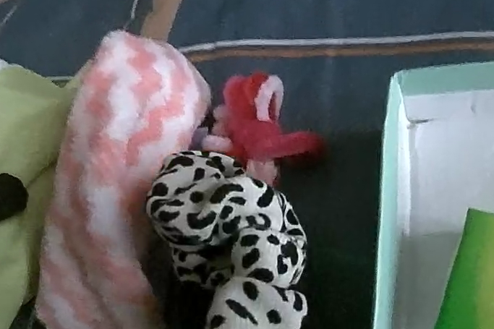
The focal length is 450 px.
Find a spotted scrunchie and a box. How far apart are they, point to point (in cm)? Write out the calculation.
Spotted scrunchie: pixel (231, 233), depth ~ 11.6 cm
Box: pixel (398, 118), depth ~ 14.0 cm
Offset across the image ~ 6.5 cm
Depth offset = 14.0 - 11.6 = 2.4 cm
Straight-line distance = sqrt(offset across the image**2 + depth offset**2) = sqrt(6.5**2 + 2.4**2) = 6.9 cm
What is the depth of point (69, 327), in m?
0.16
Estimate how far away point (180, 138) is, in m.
0.15
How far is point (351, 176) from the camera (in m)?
0.16
